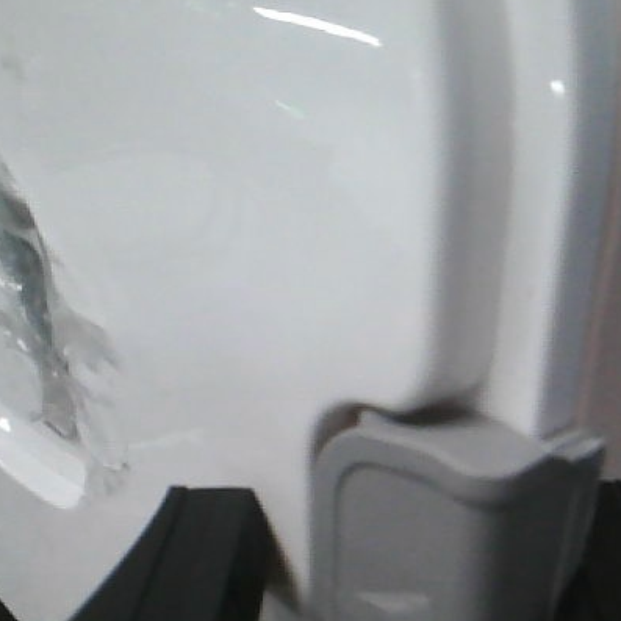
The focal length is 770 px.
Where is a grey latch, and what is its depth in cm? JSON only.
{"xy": [438, 577], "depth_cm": 8.7}
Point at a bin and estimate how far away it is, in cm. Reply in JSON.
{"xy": [235, 210], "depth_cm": 9.4}
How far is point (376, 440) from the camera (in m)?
0.087
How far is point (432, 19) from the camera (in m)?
0.070
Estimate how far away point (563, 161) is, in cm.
7.6
